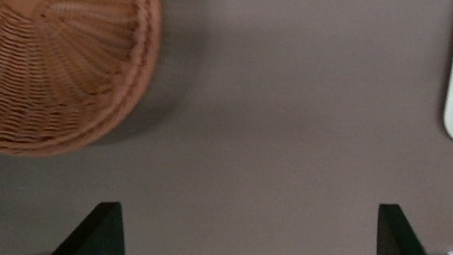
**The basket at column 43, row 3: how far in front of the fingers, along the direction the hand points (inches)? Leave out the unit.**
10.9

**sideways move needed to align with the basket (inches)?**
left: 8.9

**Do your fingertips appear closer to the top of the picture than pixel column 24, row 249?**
yes

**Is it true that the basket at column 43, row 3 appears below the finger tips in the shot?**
no

